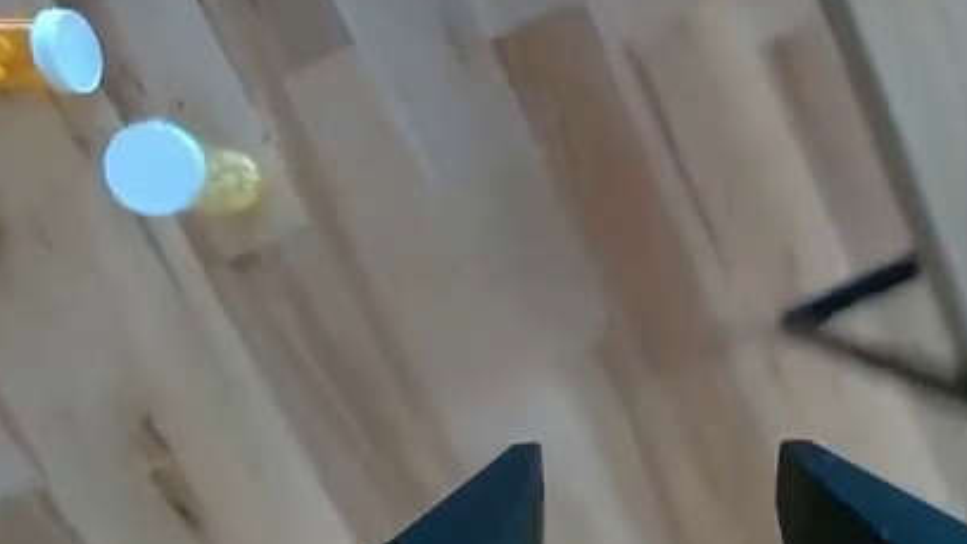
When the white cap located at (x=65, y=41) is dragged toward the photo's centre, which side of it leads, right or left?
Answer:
right
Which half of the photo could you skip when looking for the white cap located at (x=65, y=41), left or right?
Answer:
right
